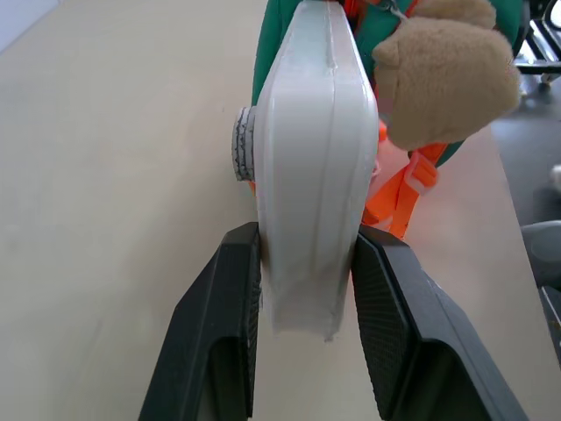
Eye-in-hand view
the surface at <323, 70> depth value = 81 millimeters
the surface at <263, 239> distance to camera = 85 millimeters
point-to-point distance the surface at <350, 221>–the surface at <340, 233> = 4 millimeters
